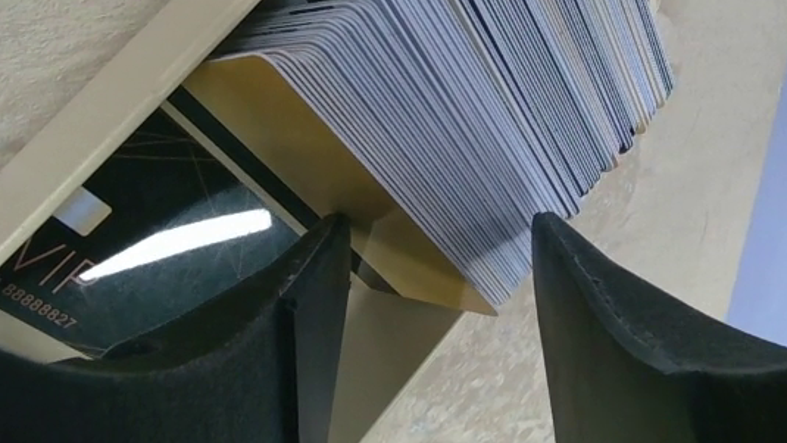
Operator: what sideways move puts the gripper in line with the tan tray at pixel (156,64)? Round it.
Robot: 5cm left to line up with the tan tray at pixel (156,64).
